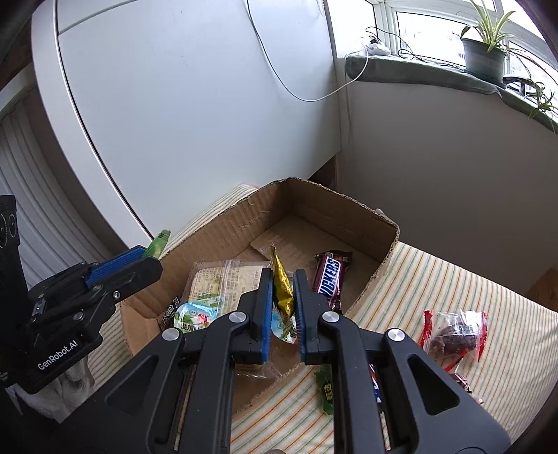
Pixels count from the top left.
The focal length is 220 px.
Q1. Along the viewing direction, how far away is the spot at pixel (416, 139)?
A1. around 48.6 centimetres

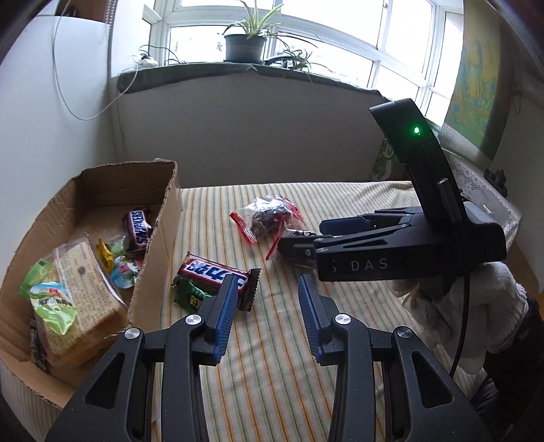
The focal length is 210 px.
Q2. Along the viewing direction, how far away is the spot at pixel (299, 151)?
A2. around 76.9 centimetres

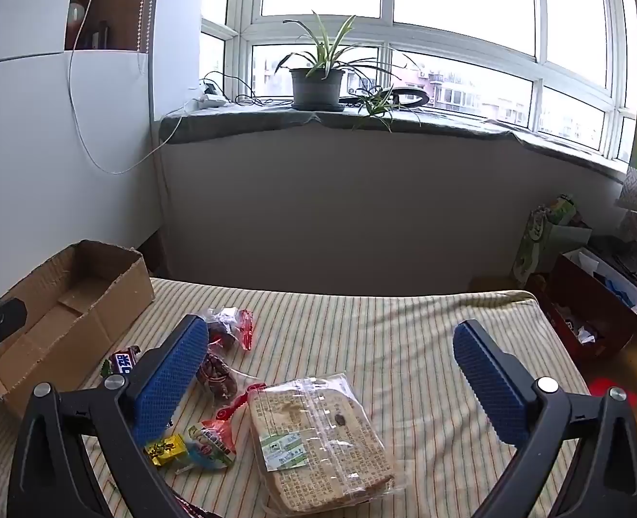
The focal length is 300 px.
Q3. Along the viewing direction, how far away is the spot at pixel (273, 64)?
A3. around 123.5 centimetres

